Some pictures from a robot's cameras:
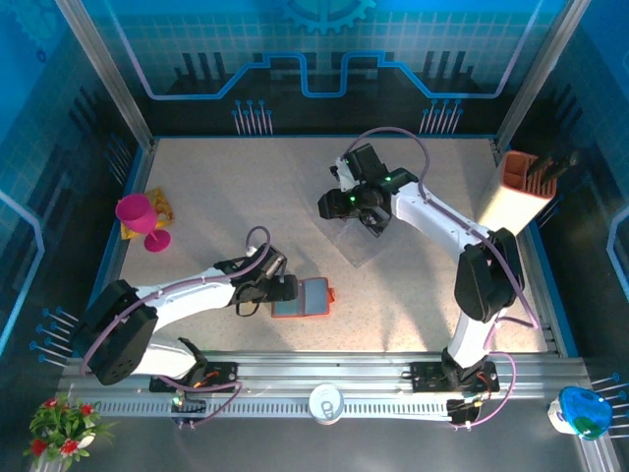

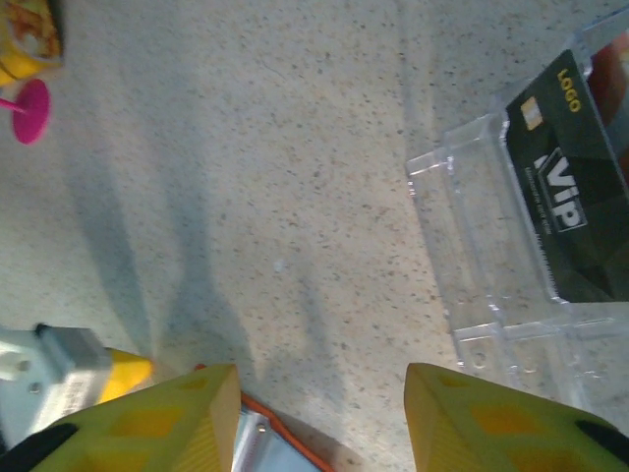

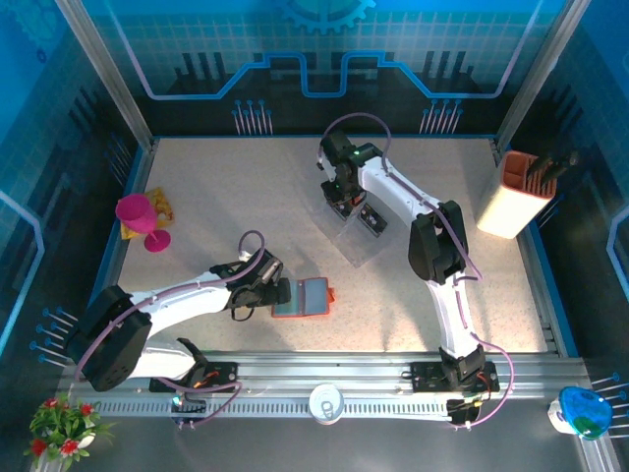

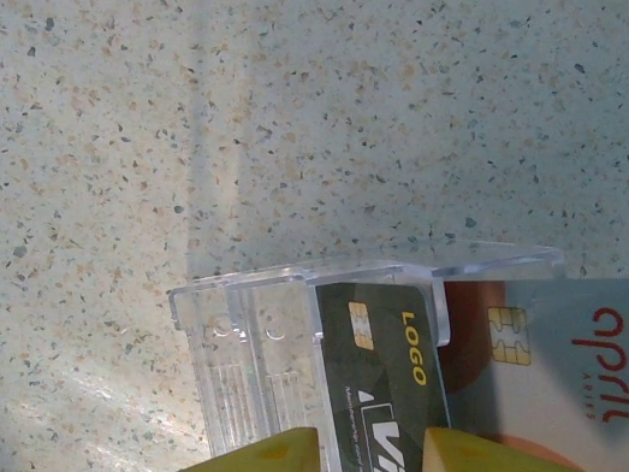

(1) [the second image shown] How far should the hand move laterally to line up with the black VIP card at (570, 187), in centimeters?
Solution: Right: 9.2cm
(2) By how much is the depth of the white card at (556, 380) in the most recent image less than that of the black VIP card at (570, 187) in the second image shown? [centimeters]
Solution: 5.7cm
